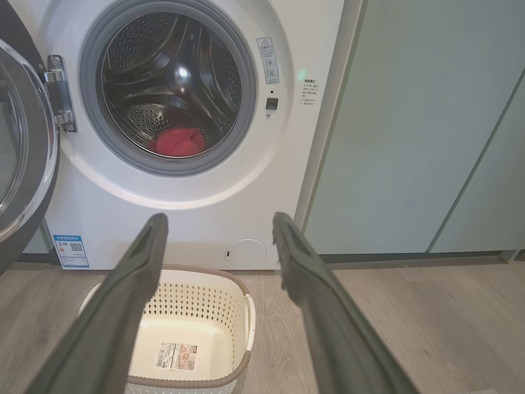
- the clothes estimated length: 11 centimetres
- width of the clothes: 7 centimetres
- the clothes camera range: 58 centimetres
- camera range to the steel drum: 52 centimetres
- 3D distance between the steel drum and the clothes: 12 centimetres
